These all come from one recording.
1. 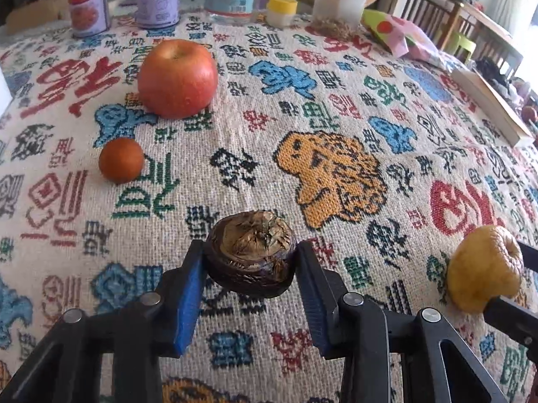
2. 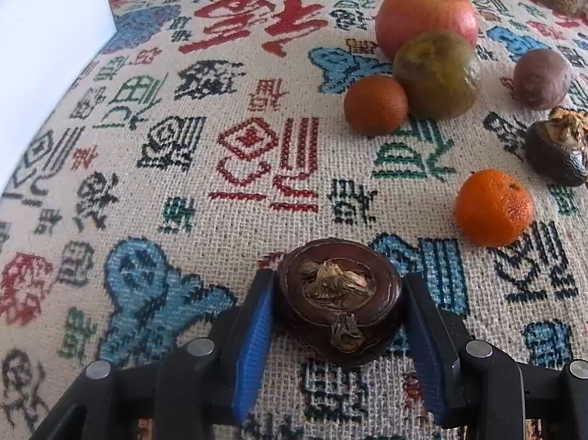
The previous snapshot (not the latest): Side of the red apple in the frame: left.
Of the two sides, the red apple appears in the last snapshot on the right.
